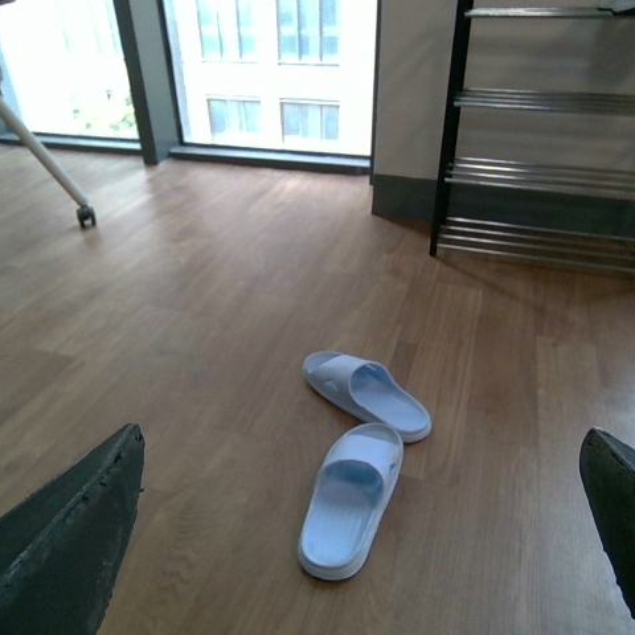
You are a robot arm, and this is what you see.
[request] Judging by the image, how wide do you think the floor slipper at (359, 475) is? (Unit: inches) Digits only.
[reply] 3.7
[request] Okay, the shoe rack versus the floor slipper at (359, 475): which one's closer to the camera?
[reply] floor slipper
